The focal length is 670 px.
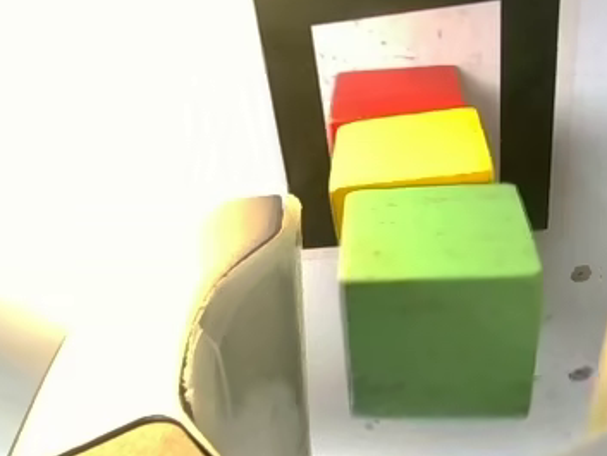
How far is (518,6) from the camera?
0.723 feet

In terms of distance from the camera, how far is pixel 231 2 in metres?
0.228

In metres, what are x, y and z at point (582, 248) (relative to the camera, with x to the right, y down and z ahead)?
(0.109, 0.008, 0.265)

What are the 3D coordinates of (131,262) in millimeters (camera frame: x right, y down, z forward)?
(-74, 15, 289)

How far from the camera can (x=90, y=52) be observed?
0.241 meters

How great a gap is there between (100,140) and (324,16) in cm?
9.8

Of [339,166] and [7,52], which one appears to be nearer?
[339,166]

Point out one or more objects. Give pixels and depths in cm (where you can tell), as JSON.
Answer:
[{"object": "yellow cube", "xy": [408, 148], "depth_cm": 18.4}, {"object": "green cube", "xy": [444, 301]}]

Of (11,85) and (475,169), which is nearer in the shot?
(475,169)

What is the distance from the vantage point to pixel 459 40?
8.97 inches

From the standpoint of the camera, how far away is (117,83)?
0.808ft

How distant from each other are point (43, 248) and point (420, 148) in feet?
0.596

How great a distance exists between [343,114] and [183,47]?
65mm

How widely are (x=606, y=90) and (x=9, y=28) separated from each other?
0.209 meters

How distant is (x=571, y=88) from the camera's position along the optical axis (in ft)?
0.765

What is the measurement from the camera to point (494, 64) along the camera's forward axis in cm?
23.1

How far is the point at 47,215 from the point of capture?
0.280m

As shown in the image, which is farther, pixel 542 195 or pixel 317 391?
pixel 317 391
